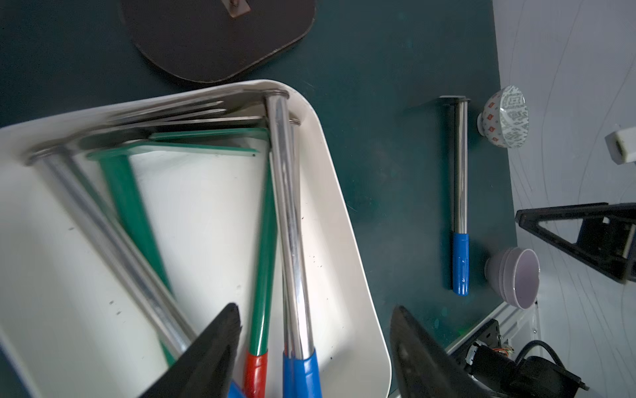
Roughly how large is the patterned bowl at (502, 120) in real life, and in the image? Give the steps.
Actual span ≈ 11.1 cm
Edges: (492, 143), (522, 94)
Span in the image = √((522 - 492)² + (143 - 94)²) = 57 px
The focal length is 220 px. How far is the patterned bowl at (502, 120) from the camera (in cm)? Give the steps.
Depth = focal length · actual span / span in the image = 220 · 11.1 / 57 = 42.8 cm
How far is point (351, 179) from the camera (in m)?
0.330
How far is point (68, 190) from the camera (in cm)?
16.0
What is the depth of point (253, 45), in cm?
25.0
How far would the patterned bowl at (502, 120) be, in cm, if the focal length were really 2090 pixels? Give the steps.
Depth = focal length · actual span / span in the image = 2090 · 11.1 / 57 = 407.0 cm
